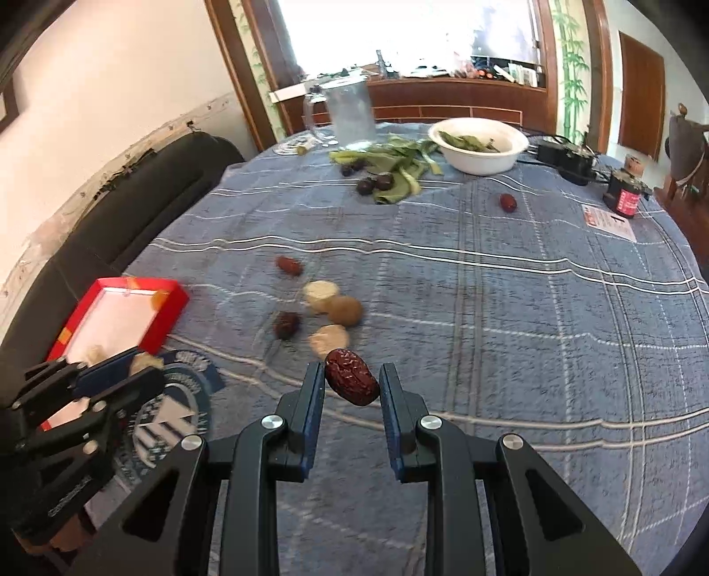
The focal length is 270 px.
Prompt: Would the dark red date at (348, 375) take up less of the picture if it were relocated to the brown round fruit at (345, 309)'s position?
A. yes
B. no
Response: A. yes

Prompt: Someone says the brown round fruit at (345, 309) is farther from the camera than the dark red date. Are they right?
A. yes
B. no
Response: A. yes

